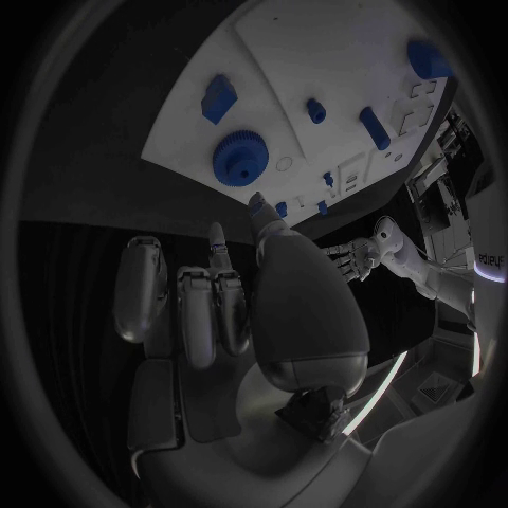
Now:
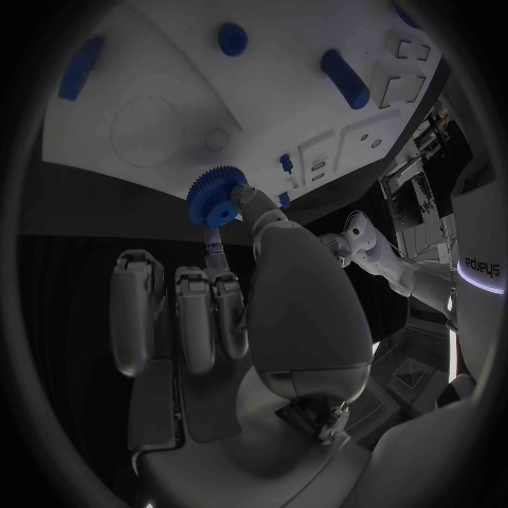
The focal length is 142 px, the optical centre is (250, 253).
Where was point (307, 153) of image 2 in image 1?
[344, 171]
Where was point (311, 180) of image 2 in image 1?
[345, 190]
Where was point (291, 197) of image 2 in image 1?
[328, 204]
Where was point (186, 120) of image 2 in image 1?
[269, 149]
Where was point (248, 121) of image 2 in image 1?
[309, 153]
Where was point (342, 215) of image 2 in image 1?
[372, 220]
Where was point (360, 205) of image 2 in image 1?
[388, 210]
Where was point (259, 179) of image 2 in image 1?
[305, 191]
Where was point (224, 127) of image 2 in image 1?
[291, 155]
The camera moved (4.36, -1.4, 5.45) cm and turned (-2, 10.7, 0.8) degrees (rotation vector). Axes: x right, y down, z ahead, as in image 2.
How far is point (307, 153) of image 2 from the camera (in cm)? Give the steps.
Same point in image 1: (344, 171)
Lens distortion: too large to triangulate
Estimated depth ≈ 16.6 cm
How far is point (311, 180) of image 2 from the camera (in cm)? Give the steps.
Same point in image 1: (345, 190)
Lens distortion: too large to triangulate
Estimated depth ≈ 24.0 cm
